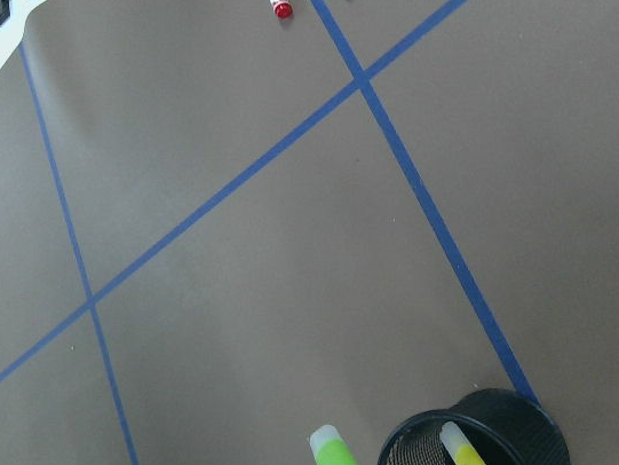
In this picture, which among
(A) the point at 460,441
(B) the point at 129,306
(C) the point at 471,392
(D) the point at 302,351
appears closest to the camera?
(A) the point at 460,441

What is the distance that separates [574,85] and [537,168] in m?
0.058

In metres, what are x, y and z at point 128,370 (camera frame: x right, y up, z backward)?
(-0.194, -0.148, -0.568)

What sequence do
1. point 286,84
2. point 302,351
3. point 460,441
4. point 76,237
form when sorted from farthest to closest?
point 76,237, point 286,84, point 302,351, point 460,441

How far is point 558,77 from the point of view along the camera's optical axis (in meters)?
0.349

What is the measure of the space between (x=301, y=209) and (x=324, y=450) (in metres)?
0.251

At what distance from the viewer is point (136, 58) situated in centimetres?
60.2

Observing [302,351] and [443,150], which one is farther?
[302,351]

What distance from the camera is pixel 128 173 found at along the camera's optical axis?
0.594m

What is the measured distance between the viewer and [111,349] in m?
0.587

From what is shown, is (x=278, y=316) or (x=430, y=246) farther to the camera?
(x=278, y=316)

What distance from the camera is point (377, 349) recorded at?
0.406 metres

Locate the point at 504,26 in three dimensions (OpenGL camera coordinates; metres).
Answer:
(0.138, 0.145, -0.372)

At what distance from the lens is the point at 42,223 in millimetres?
681

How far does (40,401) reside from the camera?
2.147ft

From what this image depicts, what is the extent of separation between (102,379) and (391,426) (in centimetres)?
35.3

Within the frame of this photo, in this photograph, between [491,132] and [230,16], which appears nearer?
[491,132]

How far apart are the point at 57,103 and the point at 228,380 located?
43.6 cm

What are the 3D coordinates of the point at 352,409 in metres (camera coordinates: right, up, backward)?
(0.034, -0.140, -0.414)

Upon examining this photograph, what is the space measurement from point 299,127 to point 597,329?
0.282m

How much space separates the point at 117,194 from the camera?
1.974ft

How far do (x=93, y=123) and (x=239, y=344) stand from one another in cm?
34.0

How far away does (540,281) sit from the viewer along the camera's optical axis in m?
0.344
